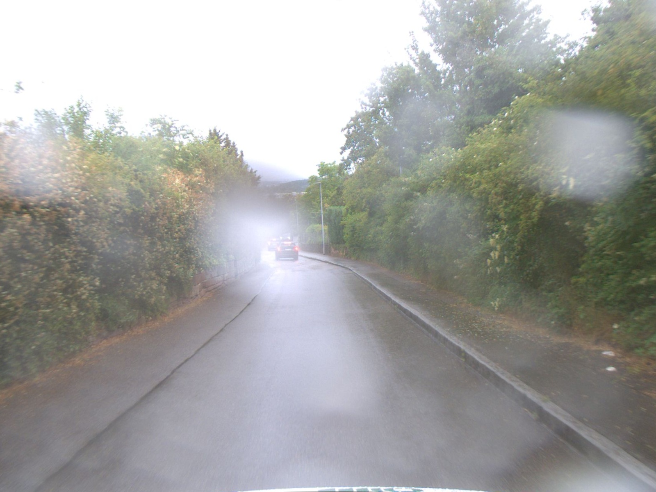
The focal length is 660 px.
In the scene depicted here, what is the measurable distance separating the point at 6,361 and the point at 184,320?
295 inches

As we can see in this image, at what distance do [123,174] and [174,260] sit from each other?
4.88 metres

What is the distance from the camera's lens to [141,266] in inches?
455

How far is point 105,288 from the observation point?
1123 centimetres

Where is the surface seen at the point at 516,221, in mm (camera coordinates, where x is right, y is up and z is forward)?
(2771, 350, 9694)

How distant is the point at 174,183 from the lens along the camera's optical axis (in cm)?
1429

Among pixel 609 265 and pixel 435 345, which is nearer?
pixel 609 265

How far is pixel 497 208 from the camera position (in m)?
9.64

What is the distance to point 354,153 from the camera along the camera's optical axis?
3768 cm

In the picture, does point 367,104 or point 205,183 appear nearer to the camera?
point 205,183

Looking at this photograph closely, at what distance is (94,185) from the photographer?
8435 mm

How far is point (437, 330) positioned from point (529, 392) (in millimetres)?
4981

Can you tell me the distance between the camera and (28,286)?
7292 millimetres

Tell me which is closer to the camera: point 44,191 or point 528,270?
point 44,191

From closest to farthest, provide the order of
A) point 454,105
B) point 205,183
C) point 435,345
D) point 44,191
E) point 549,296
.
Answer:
point 44,191 → point 549,296 → point 435,345 → point 205,183 → point 454,105

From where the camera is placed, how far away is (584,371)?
281 inches

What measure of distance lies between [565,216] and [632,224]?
345 centimetres

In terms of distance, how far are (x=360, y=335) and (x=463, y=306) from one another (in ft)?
12.2

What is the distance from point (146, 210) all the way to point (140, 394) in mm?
4522

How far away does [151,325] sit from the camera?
42.6 feet

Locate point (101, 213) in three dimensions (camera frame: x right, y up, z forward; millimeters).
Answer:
(-2996, 404, 8770)

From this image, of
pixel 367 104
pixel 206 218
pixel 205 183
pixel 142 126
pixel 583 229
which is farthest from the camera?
pixel 367 104

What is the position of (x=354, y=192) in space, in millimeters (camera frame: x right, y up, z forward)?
(1433, 2762, 35927)
